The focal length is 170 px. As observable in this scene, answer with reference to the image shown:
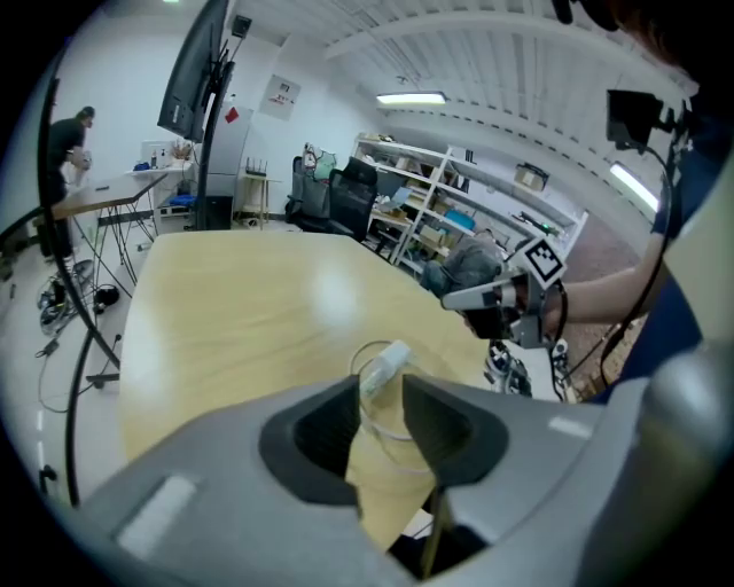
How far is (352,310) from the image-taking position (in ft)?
1.013

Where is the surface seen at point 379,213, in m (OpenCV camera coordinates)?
(0.039, -0.871, 1.855)

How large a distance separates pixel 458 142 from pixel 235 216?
12.289 feet

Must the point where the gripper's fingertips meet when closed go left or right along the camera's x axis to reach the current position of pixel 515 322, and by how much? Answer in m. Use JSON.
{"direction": "right", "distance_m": 0.197}

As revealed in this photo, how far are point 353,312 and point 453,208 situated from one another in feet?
9.145

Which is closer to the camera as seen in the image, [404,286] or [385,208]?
[404,286]

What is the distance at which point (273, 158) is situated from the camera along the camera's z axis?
1900 millimetres

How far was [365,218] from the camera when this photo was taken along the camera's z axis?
1.525 meters

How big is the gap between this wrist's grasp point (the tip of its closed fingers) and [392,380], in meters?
0.135

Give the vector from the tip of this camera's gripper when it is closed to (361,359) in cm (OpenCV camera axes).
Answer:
(-2.7, 4.2, 11.9)

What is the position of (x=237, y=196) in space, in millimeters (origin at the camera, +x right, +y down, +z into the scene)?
(-1870, -1283, 1810)

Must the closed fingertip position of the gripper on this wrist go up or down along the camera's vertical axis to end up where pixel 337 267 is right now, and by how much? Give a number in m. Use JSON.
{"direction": "up", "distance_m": 0.110}

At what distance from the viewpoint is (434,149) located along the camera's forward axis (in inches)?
118.31

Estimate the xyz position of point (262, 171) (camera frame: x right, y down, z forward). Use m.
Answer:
(-1.599, -1.687, 1.890)

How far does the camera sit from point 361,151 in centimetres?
277.2

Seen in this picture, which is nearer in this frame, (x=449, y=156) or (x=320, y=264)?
(x=320, y=264)

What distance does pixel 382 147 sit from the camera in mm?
2584

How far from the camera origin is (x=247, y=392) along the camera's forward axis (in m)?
0.134

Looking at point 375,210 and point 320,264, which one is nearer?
point 320,264

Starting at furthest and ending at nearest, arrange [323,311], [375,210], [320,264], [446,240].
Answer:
[446,240] → [375,210] → [320,264] → [323,311]

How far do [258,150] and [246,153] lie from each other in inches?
7.01

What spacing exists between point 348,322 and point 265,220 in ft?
9.438

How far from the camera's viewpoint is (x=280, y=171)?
6.871 feet

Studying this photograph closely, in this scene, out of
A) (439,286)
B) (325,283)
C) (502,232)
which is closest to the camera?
(325,283)

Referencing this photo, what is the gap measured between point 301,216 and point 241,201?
1.294 m

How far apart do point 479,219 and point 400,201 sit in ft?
7.097

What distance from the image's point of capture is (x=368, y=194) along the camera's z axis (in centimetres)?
142.5
